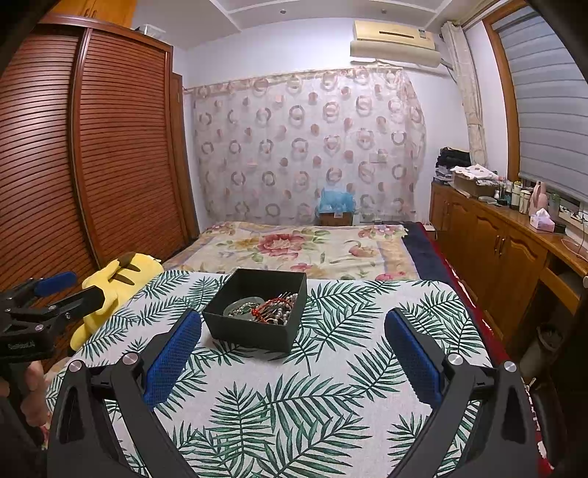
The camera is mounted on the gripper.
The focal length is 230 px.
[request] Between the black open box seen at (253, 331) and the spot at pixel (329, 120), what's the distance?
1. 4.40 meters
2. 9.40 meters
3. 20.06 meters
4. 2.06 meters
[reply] 4
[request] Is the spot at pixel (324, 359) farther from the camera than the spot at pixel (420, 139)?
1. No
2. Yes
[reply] 1
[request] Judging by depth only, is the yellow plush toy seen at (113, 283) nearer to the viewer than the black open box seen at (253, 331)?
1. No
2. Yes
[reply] 1
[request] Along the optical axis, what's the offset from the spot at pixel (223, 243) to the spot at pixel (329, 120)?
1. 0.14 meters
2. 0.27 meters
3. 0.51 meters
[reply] 3
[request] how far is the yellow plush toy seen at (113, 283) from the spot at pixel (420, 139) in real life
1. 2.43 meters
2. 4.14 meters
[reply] 1
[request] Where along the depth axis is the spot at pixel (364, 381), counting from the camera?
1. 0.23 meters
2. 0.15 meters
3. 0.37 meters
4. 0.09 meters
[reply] 1
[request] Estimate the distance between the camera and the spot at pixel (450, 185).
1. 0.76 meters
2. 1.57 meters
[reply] 2
